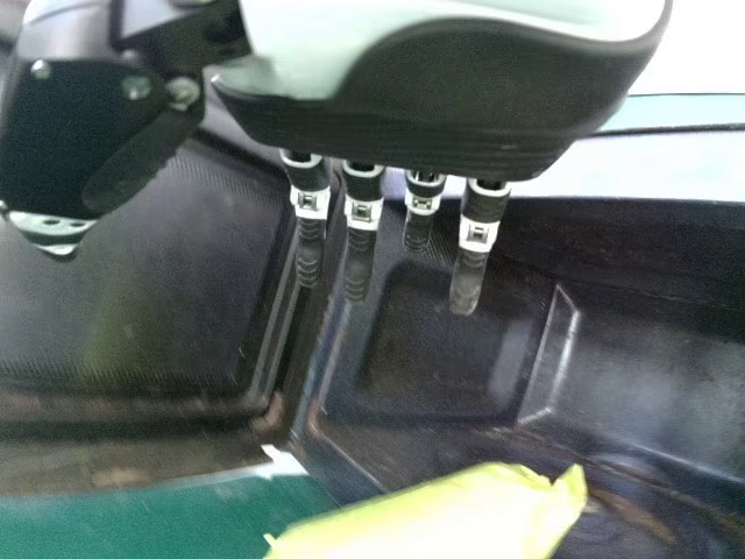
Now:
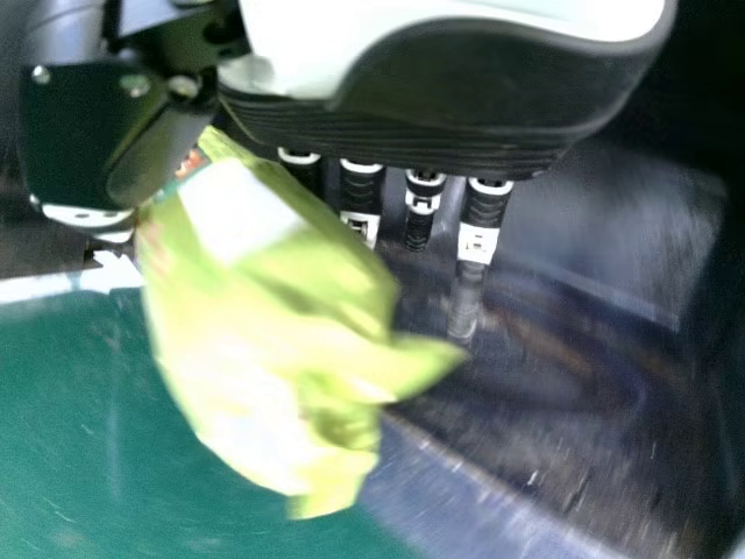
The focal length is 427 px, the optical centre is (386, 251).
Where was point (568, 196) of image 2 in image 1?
[653, 378]
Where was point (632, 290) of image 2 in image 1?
[712, 456]
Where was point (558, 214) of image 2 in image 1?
[645, 395]
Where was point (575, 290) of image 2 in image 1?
[663, 461]
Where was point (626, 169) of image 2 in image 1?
[702, 349]
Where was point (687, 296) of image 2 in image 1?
out of view
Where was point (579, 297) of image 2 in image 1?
[666, 467]
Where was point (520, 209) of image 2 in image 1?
[612, 392]
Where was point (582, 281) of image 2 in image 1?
[669, 452]
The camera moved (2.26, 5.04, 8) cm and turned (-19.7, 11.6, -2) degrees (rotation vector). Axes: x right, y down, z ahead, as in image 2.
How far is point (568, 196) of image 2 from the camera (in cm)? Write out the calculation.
Same point in image 1: (653, 378)
Lens distortion: too large to triangulate
Depth: about 39.8 cm
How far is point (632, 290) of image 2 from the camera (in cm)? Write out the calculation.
Same point in image 1: (712, 456)
Lens distortion: too large to triangulate
Depth: about 35.3 cm
